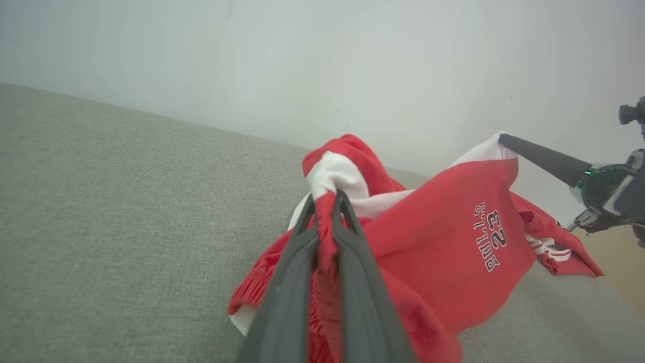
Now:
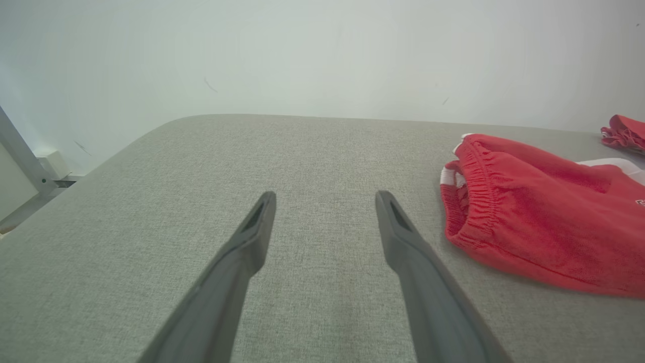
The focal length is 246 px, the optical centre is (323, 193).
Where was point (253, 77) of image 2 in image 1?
[89, 37]
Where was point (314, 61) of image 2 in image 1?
[190, 40]
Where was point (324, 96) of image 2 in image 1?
[202, 89]
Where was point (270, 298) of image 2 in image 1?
out of view
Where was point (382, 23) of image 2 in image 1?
[287, 19]
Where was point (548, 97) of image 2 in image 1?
[433, 144]
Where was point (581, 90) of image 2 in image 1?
[459, 144]
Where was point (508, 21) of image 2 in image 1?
[415, 64]
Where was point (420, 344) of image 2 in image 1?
on the gripper
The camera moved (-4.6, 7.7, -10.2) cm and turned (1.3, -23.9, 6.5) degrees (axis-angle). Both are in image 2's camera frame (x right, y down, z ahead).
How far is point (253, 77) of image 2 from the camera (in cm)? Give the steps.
Same point in image 1: (89, 37)
Lens distortion: too large to triangulate
Estimated depth ≈ 58.4 cm
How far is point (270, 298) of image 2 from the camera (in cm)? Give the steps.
Same point in image 1: out of view, so can't triangulate
Estimated depth ≈ 17.9 cm
